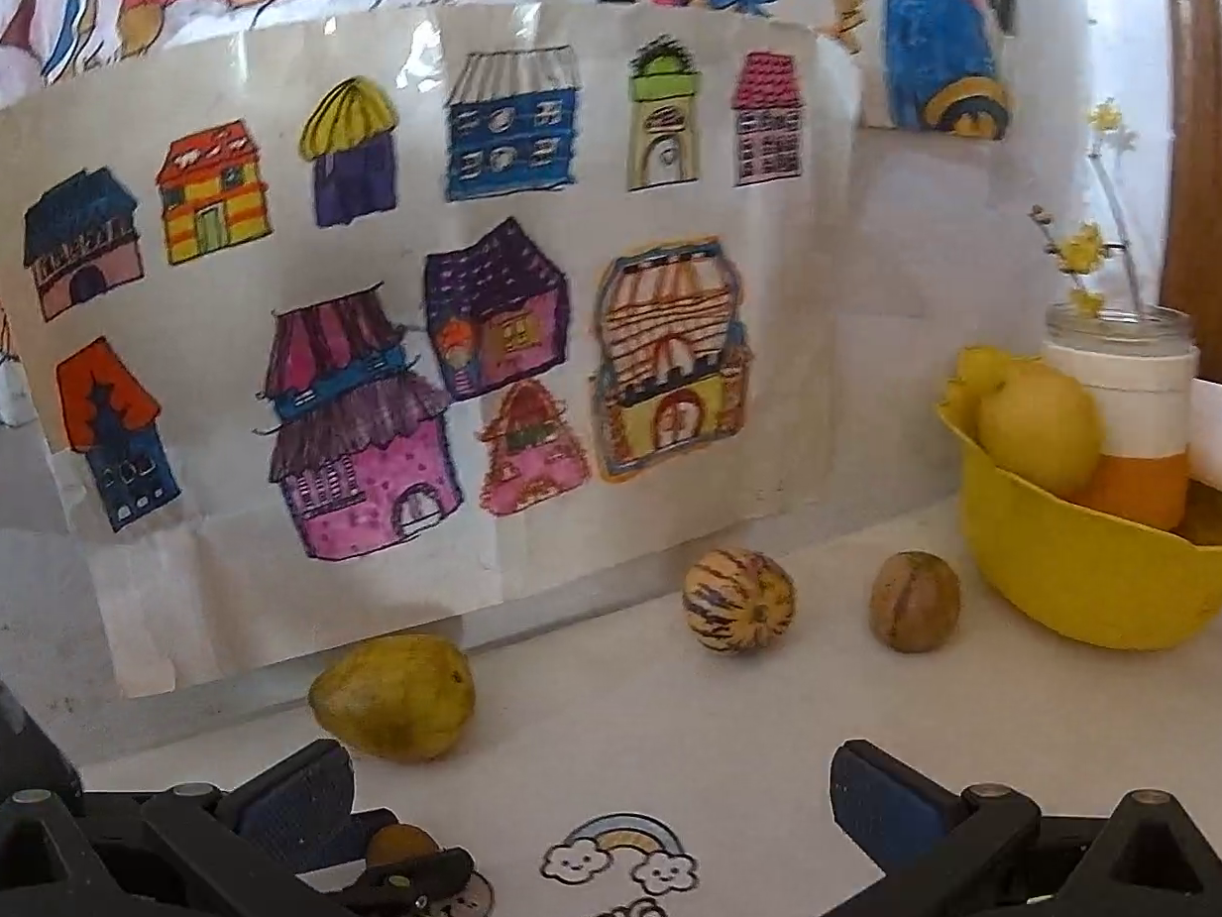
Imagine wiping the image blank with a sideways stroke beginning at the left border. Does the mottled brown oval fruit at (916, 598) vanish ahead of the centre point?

no

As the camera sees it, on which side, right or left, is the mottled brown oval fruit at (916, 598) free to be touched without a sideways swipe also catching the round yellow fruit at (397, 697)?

right

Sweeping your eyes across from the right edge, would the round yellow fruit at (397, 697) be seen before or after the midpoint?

after

